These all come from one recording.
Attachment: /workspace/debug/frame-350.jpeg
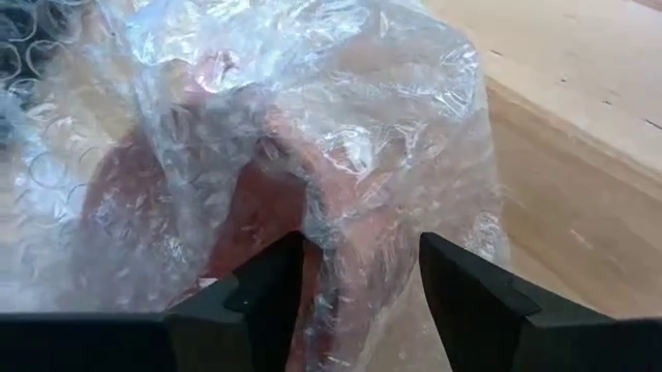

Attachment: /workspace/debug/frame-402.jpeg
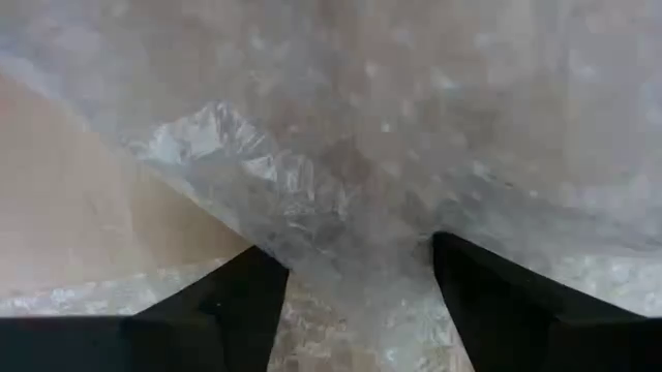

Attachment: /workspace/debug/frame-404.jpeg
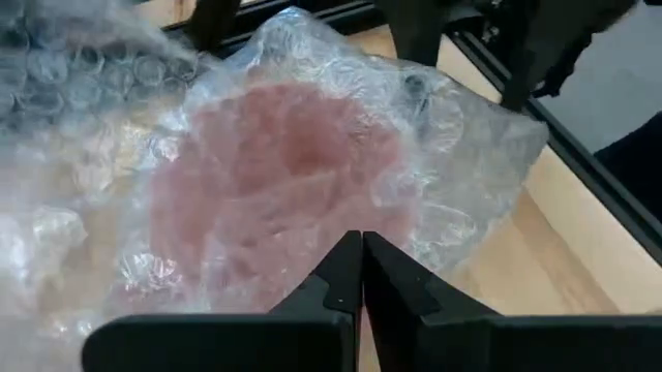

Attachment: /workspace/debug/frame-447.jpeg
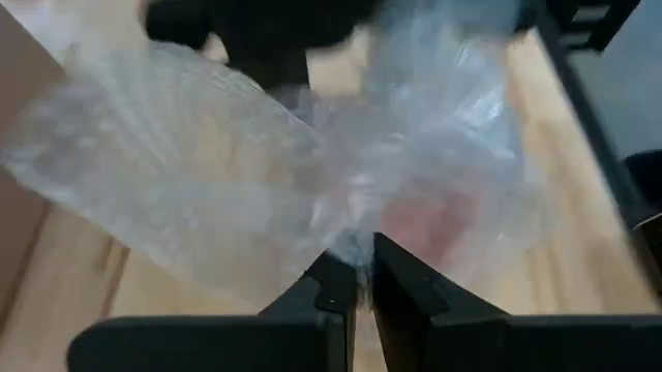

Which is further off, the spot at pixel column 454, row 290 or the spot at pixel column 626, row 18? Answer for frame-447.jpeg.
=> My answer is the spot at pixel column 626, row 18.
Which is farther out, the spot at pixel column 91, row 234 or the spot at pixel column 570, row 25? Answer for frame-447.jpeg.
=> That's the spot at pixel column 570, row 25.
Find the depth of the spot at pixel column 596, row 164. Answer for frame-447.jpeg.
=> Approximately 0.259 metres.
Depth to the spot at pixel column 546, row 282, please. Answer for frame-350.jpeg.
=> I'd say 0.115 metres.
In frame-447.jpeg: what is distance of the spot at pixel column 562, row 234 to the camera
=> Somewhere near 0.235 metres.
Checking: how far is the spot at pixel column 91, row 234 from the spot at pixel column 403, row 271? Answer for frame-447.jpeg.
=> It's about 0.281 metres.
